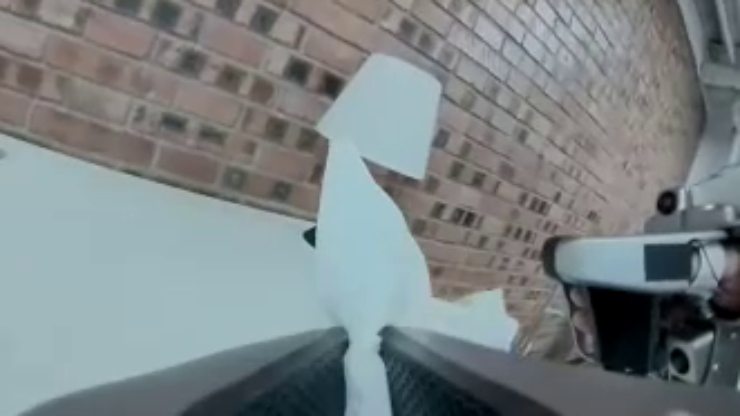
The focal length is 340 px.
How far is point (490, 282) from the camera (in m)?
1.14
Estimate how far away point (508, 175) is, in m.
1.00
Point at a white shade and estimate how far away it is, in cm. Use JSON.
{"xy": [387, 110], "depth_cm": 53.2}
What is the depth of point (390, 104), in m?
0.53
